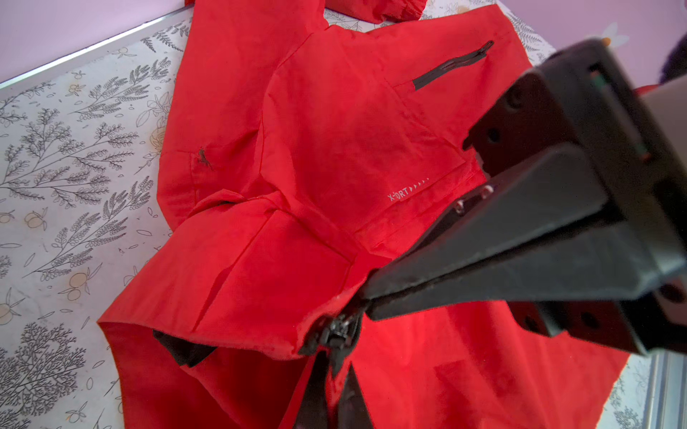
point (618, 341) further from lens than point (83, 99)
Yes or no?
no
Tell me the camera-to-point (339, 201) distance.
0.224 m
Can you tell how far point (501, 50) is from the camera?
0.321 m
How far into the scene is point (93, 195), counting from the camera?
0.214 m
